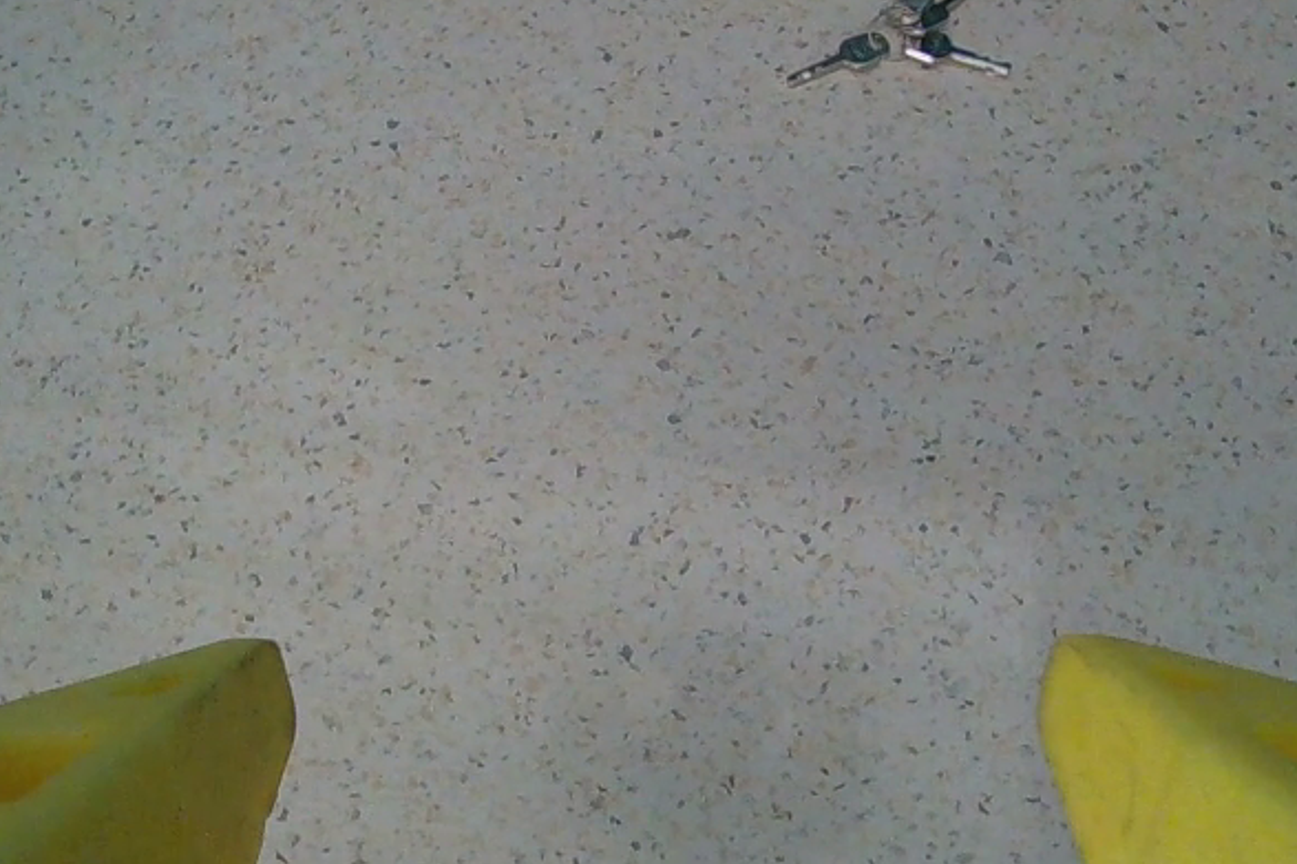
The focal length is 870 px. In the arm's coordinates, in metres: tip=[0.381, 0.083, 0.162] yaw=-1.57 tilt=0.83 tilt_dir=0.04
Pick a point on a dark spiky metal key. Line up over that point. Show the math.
Dark spiky metal key: at (902, 36)
Spot straight below the gripper: (689, 690)
Gap right in the image: about 0.078 m
Gap up in the image: about 0.210 m
Image right, in the arm's axes = (cos(yaw), sin(yaw)) = (cos(-1.57), sin(-1.57)) = (0.001, -1.000)
Image up, in the arm's axes = (-sin(yaw), cos(yaw)) = (1.000, 0.001)
Move = gap right * image right + gap up * image up = 0.078 * (0.001, -1.000) + 0.210 * (1.000, 0.001) = (0.210, -0.078) m
New position = tip + move = (0.381, 0.083) + (0.210, -0.078) = (0.591, 0.005) m
Distance to move = sqrt(0.210^2 + (-0.078)^2) = 0.224 m
Lined up to begin with (within 0.02 m)? 0.224 >= 0.02, so no
